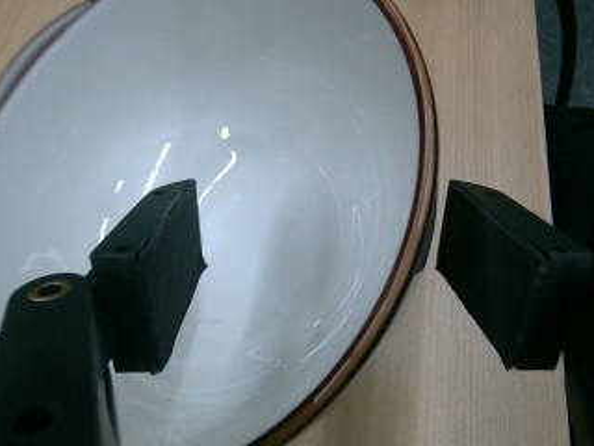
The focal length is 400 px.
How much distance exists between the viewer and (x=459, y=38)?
0.221 metres

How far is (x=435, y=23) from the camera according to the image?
226 mm

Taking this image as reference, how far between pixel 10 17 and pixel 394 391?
1.081 feet

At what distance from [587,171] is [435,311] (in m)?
0.169

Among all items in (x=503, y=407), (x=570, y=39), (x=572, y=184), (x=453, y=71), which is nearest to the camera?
(x=503, y=407)

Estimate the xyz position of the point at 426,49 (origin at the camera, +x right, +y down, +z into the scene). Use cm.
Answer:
(7.1, -9.5, 22.0)

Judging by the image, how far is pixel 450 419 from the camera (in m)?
0.162

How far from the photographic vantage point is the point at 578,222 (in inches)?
9.90

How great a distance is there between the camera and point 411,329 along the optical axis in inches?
6.85

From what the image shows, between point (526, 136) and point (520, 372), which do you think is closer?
point (520, 372)

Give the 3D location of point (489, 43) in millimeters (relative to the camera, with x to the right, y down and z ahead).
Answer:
(105, -98, 218)

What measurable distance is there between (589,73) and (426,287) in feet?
2.530

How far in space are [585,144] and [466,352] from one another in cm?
18.9

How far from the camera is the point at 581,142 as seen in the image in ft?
0.879

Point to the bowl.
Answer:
[275,140]

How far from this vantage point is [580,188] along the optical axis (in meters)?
0.257

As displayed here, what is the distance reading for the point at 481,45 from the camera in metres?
0.218

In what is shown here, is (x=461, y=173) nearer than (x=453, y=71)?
Yes
